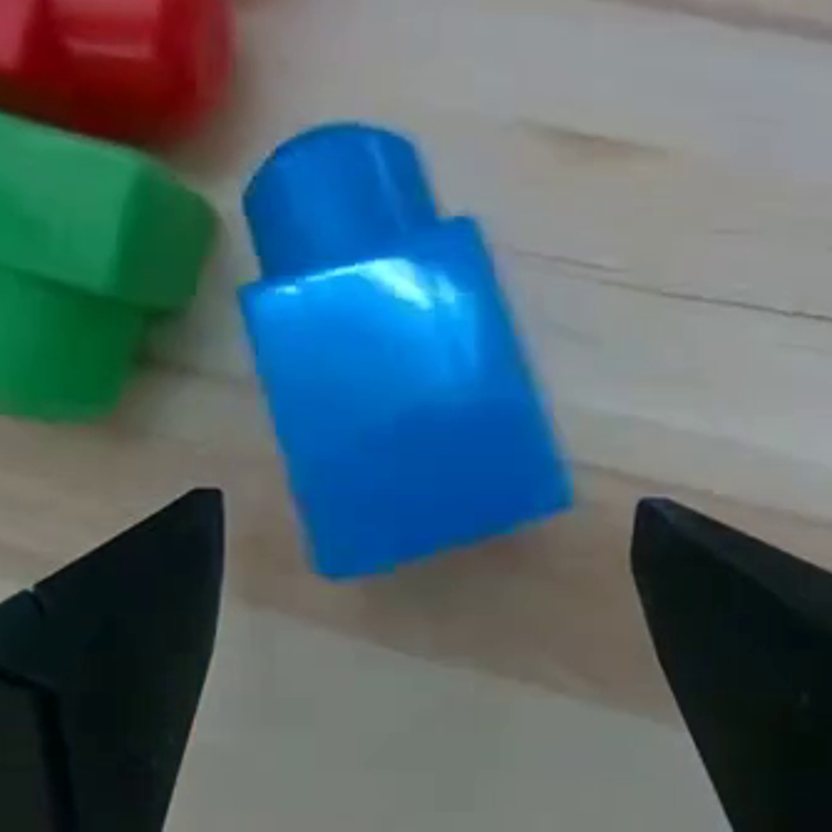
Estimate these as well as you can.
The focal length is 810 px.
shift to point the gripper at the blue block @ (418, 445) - left by 0.3 centimeters, then up by 1.5 centimeters
